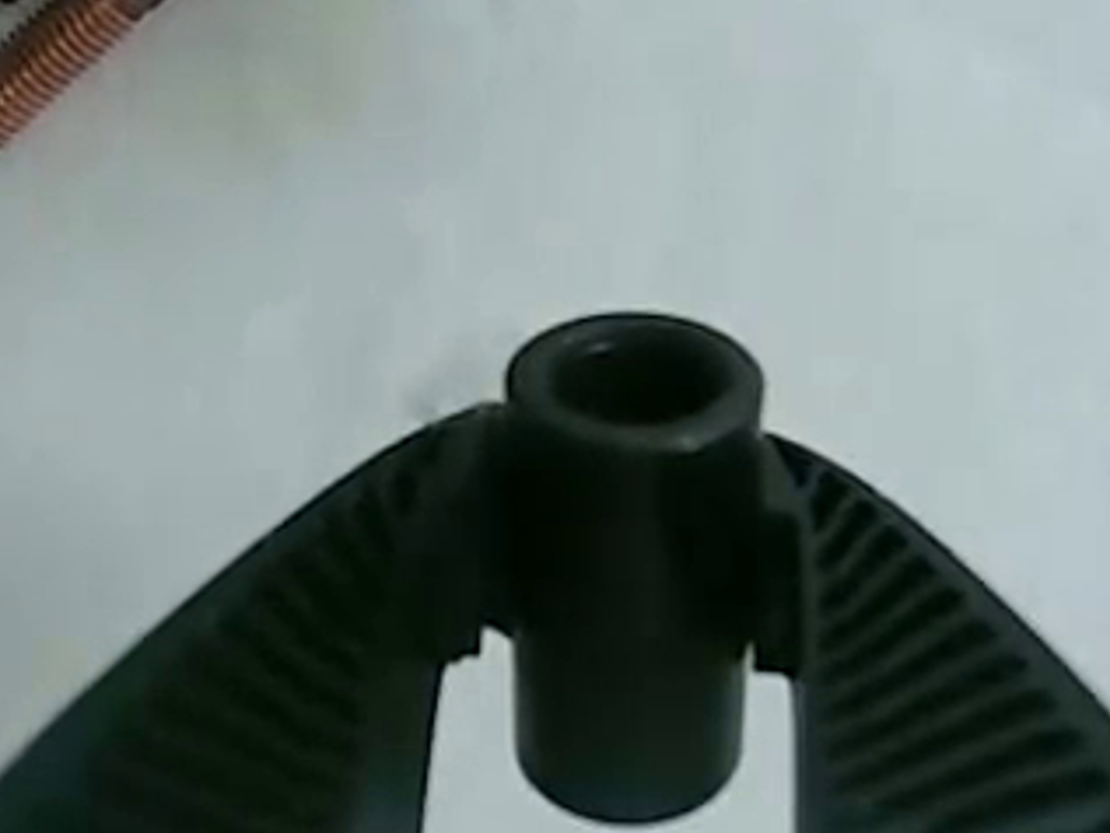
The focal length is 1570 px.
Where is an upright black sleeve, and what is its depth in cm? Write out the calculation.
Position in the image: (632, 614)
Opposite edges: (647, 316), (647, 824)
Span in the image = 824 - 316 = 508 px
True span: about 4.4 cm
Distance = focal length * true span / span in the image = 1570 * 4.4 / 508 = 13.6 cm
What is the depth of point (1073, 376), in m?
0.223
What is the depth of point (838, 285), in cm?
21.8
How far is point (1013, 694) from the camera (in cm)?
10.0
